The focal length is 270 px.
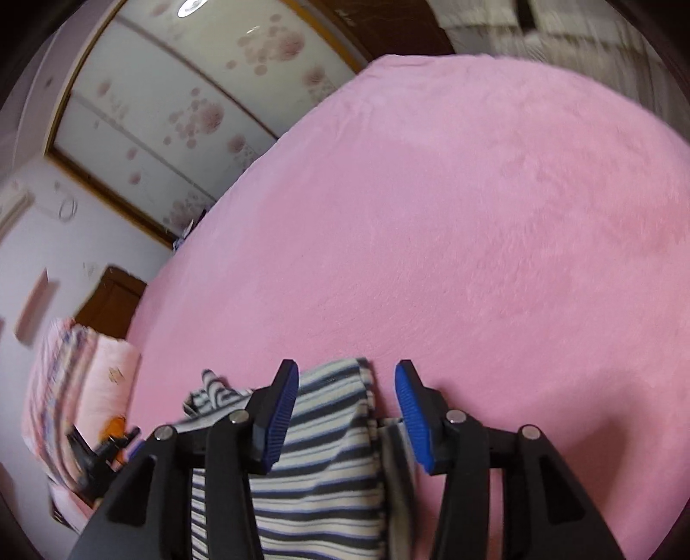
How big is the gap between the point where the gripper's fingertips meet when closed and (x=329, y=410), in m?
0.05

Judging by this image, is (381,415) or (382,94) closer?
(381,415)

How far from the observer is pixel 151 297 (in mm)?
1290

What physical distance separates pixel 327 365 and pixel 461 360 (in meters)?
0.09

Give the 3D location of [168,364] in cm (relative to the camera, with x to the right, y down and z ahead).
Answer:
(-43.8, 17.2, 52.7)

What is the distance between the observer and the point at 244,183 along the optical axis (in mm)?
912

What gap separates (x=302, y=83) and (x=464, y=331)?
1.81 m

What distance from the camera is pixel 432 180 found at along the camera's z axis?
9.00 inches

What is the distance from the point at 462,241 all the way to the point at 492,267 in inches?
1.36

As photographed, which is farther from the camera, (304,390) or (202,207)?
(202,207)

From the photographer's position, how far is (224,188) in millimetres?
1770

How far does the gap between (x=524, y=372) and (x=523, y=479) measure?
0.275 feet

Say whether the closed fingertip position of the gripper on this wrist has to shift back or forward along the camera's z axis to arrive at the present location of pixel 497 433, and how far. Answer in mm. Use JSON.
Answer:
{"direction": "back", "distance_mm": 63}

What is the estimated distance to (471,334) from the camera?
0.14m

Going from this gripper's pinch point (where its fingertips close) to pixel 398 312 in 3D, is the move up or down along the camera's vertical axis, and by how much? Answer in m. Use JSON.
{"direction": "up", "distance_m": 0.024}

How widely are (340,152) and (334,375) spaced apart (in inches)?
15.80

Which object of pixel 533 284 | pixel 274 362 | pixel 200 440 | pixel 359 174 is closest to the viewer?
pixel 200 440

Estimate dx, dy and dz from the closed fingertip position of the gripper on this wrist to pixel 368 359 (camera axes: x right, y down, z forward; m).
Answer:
(0.015, 0.010, 0.057)

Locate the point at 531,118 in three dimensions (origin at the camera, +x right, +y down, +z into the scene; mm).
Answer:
(186, -177, 168)

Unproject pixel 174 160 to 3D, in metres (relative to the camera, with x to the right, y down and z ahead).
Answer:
(-1.293, -1.018, 1.475)

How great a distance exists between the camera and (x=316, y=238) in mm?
319

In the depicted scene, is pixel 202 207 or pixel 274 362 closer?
pixel 274 362

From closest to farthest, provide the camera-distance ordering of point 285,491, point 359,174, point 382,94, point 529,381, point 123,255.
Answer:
point 529,381 → point 285,491 → point 359,174 → point 382,94 → point 123,255

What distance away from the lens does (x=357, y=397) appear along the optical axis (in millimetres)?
159

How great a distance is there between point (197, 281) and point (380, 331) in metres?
0.65

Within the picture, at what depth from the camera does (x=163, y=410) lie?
0.44 meters

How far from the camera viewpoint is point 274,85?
124.9 cm
